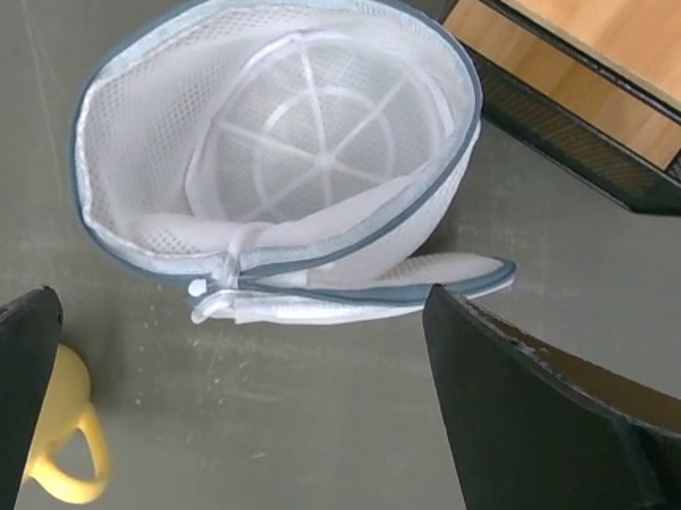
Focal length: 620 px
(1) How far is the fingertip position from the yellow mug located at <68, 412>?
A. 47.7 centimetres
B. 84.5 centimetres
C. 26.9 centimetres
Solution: C
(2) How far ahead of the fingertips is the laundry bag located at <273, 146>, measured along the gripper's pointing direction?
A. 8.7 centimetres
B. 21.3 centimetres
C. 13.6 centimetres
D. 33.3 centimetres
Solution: B
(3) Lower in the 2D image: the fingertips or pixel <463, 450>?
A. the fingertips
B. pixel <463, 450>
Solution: B
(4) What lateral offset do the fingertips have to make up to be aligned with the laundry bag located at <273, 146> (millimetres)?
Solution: 15 millimetres right
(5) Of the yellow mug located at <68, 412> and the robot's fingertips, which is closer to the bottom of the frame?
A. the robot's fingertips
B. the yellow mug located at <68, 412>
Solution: B
